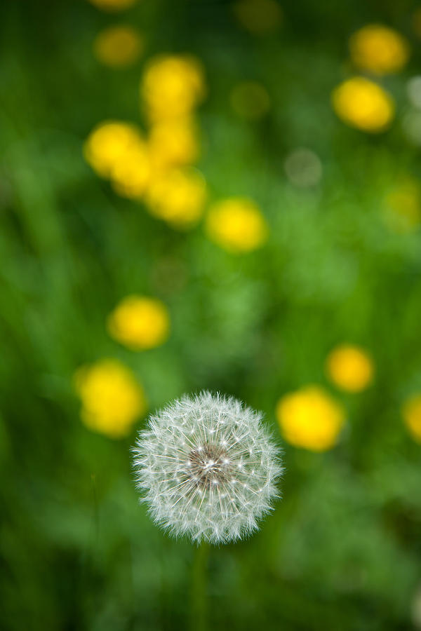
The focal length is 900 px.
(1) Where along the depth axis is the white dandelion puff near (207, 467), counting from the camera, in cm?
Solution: Looks like 24.7 cm.
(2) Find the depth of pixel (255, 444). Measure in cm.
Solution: Approximately 24.2 cm.
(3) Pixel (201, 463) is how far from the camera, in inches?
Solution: The camera is 9.8 in from pixel (201, 463).
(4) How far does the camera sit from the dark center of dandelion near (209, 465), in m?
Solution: 0.248 m, roughly.
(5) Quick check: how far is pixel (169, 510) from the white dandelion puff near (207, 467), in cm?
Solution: Close to 1.6 cm.
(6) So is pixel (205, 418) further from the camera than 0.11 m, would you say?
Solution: yes
